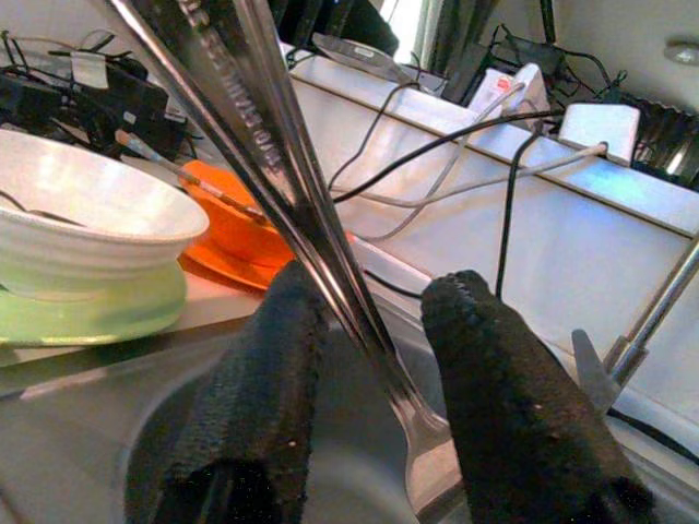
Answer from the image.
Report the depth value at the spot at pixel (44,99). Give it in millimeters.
478 millimeters.

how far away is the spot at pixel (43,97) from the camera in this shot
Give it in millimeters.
477 millimeters.

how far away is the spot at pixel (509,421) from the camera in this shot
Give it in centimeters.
6.5 centimeters.

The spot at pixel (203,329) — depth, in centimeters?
29.7 centimeters.

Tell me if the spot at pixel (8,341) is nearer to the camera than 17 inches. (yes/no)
Yes.

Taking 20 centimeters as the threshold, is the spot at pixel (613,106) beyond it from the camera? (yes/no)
Yes.

